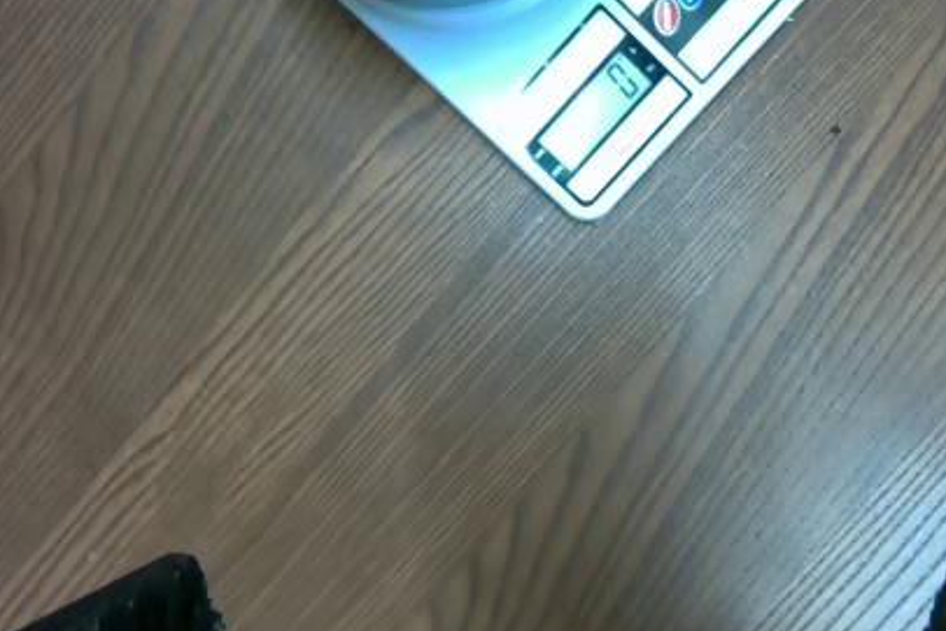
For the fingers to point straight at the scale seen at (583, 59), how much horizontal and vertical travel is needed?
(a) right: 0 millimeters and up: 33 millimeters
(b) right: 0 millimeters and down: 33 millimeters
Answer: (a) right: 0 millimeters and up: 33 millimeters
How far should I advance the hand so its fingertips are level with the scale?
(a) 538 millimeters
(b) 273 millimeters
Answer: (b) 273 millimeters
